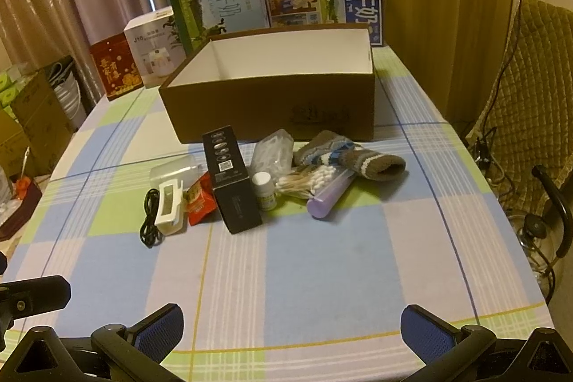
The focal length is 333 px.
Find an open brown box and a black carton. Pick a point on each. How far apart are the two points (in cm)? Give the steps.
Open brown box: at (275, 107), depth ≈ 47.4 cm
Black carton: at (231, 182), depth ≈ 35.8 cm
Gap across the image ≈ 13.7 cm
Depth gap = 47.4 - 35.8 = 11.6 cm
Distance = √(gap across the image² + depth gap²) = √(13.7² + 11.6²) = 18.0 cm
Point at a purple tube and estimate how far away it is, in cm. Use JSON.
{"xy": [327, 200], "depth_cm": 38.5}
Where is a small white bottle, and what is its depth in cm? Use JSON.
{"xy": [264, 191], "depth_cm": 40.7}
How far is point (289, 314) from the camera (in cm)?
33.5
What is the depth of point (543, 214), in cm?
69.9
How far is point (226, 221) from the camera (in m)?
0.396
